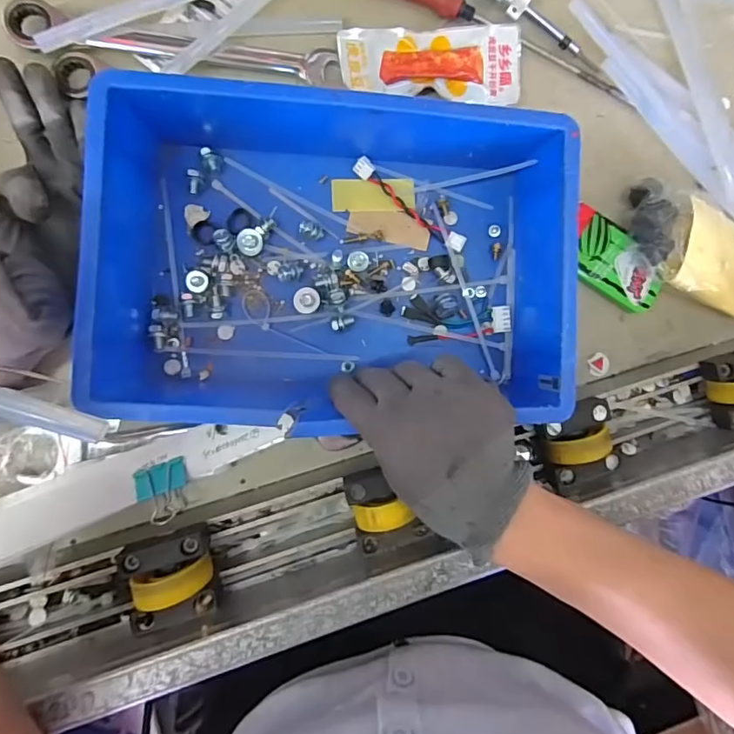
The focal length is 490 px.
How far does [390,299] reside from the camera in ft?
1.226

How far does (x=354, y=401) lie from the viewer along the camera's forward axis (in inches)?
11.63

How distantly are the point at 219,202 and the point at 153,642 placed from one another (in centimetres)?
29.1

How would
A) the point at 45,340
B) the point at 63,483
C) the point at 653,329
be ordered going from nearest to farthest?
1. the point at 45,340
2. the point at 63,483
3. the point at 653,329

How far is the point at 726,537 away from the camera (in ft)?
2.201

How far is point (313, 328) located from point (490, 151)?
0.188 m

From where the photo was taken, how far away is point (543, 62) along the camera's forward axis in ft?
1.193

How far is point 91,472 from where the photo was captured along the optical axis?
359 mm

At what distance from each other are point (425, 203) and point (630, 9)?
25.5 centimetres

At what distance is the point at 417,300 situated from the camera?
376 millimetres

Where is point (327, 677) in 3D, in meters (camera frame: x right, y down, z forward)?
(-0.023, 0.192, 0.340)

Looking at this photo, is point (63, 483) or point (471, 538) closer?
point (471, 538)

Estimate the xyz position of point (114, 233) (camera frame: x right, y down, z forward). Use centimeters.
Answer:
(-15.3, -8.4, 29.9)

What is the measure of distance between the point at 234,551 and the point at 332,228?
9.49 inches

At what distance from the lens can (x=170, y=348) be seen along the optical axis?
1.185 ft

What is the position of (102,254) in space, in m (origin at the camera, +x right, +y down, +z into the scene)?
(-0.151, -0.068, 0.285)

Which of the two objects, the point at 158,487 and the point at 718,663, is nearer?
the point at 718,663

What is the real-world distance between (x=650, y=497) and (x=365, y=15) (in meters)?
0.408

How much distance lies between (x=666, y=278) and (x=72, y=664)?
500mm

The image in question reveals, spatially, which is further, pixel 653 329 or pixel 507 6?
pixel 653 329

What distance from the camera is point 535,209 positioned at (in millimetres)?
348

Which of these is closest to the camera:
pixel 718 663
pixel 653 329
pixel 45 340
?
pixel 718 663

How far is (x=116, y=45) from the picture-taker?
335 mm
